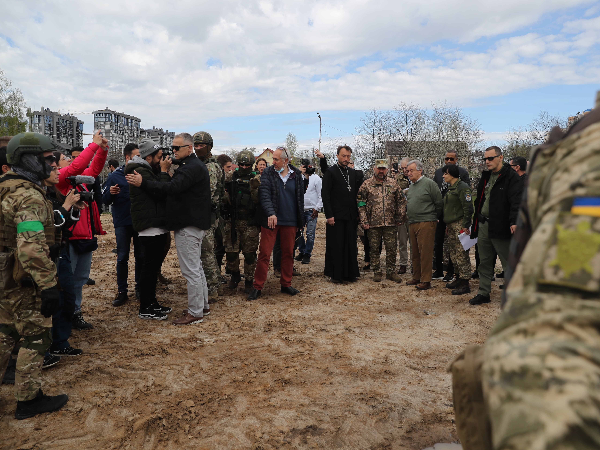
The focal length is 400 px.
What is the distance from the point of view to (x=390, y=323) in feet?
17.2

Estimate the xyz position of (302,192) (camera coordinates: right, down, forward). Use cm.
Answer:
(5, -52, 647)

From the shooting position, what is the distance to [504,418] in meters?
0.63

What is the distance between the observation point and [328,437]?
278 centimetres

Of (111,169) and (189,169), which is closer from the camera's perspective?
(189,169)

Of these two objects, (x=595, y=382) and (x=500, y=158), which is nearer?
(x=595, y=382)

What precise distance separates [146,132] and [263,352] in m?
60.7

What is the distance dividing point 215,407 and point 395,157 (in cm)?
3700

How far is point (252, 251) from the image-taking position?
665 centimetres

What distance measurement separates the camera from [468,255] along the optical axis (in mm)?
6656

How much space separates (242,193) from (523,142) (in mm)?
40720

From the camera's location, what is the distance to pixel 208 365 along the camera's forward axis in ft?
13.0

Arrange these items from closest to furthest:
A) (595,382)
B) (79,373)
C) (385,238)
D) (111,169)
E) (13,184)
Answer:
(595,382) < (13,184) < (79,373) < (385,238) < (111,169)

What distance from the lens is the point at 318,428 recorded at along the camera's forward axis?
288 cm

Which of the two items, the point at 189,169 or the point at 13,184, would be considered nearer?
the point at 13,184

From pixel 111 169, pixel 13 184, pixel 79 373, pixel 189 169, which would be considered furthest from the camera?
pixel 111 169

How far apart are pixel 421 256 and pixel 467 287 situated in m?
0.89

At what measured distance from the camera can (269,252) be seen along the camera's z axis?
20.4 ft

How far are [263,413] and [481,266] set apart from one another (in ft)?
14.2

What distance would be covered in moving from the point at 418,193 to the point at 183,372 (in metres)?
4.85

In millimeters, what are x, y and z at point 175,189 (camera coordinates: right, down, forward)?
(-1466, -417, 4829)

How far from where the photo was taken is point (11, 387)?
360 cm

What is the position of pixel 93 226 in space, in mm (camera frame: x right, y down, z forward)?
(-2760, 14, 5480)
